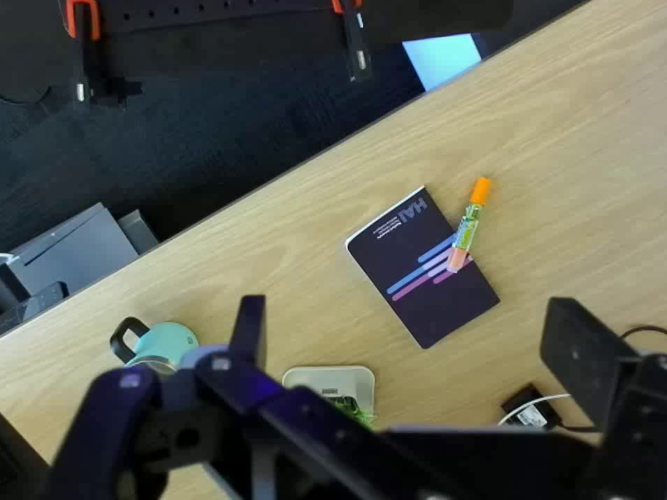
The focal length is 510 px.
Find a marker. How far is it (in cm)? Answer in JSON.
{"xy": [463, 239], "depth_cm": 69.6}
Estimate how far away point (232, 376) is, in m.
0.111
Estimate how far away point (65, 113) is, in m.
1.374
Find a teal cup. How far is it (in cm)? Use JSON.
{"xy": [169, 340], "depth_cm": 70.8}
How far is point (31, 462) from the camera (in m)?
1.006
